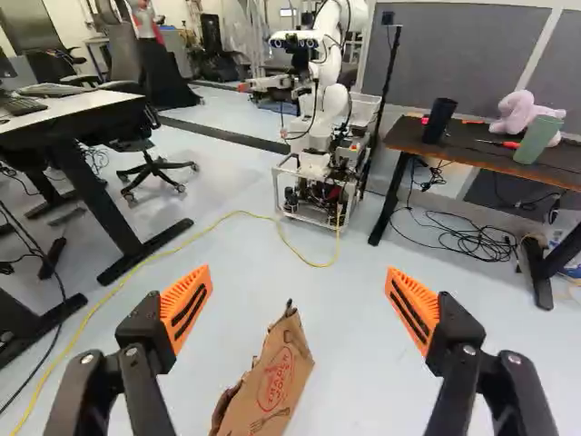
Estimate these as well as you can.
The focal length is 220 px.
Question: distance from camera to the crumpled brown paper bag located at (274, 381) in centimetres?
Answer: 67 centimetres.

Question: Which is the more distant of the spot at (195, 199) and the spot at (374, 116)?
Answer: The spot at (195, 199).

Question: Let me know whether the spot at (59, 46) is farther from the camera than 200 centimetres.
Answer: Yes.

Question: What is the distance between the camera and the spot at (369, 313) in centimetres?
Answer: 103 centimetres.

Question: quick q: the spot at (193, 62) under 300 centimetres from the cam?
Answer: No.

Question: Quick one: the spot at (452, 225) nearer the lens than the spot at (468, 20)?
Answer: No.

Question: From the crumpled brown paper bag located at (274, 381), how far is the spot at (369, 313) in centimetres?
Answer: 54 centimetres.

